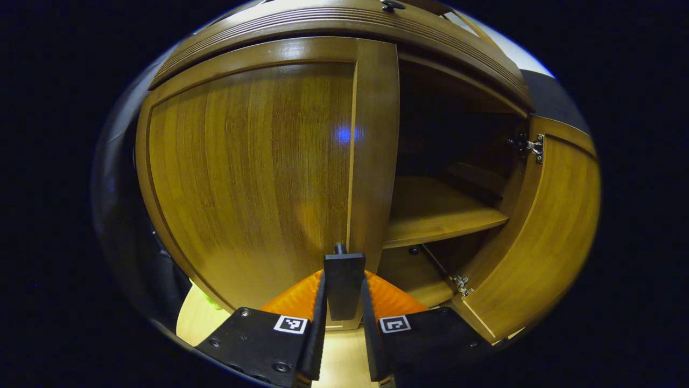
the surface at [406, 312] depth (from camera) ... 0.071 m
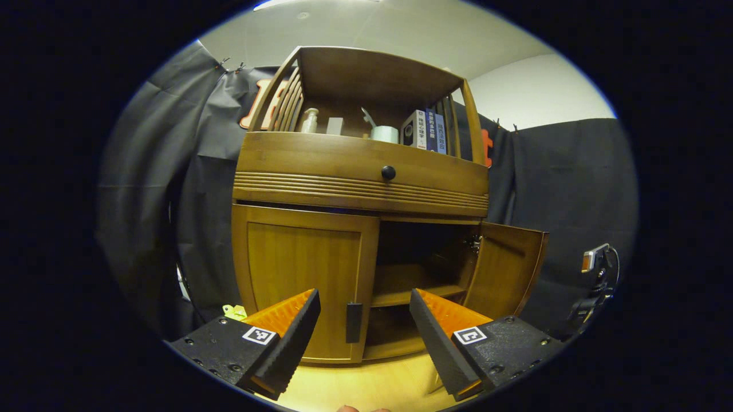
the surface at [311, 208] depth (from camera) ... 0.319 m
